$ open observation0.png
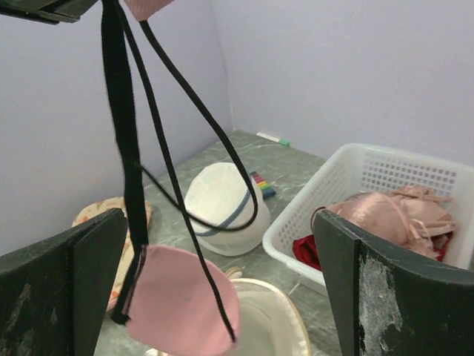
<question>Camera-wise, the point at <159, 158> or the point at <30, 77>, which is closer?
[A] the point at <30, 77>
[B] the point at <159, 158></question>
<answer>A</answer>
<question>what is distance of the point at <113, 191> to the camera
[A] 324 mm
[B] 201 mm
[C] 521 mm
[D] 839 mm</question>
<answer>D</answer>
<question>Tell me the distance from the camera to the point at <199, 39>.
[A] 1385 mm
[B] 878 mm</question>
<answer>B</answer>
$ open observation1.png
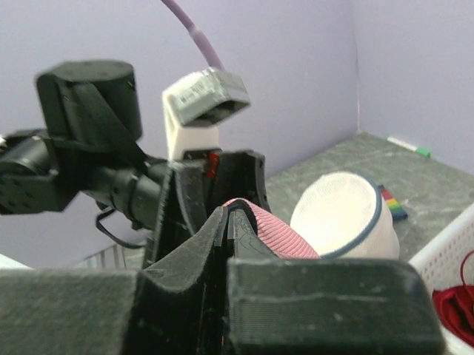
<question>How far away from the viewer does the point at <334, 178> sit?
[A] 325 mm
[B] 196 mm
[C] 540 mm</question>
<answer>C</answer>
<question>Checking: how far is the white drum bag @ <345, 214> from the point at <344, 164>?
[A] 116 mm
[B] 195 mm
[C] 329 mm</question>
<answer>C</answer>
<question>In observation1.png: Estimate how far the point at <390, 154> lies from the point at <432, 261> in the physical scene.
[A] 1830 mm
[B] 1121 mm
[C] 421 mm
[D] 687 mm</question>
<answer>C</answer>
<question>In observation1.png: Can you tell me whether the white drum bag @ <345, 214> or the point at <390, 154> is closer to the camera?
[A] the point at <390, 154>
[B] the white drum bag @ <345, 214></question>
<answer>B</answer>
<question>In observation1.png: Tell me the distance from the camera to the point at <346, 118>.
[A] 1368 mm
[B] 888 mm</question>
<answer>B</answer>
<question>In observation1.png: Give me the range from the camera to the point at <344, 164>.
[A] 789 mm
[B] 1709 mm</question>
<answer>A</answer>
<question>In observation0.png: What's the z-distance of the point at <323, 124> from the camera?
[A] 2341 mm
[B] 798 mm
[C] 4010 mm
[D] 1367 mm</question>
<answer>B</answer>
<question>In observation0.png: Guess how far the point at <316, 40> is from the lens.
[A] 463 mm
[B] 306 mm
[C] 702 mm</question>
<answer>C</answer>
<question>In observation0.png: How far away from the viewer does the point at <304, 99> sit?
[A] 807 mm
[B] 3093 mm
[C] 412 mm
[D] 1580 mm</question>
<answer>A</answer>
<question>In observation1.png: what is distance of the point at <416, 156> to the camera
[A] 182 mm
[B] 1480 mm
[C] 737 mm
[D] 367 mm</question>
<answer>C</answer>
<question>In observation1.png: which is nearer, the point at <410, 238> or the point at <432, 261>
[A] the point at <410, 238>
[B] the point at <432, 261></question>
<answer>B</answer>
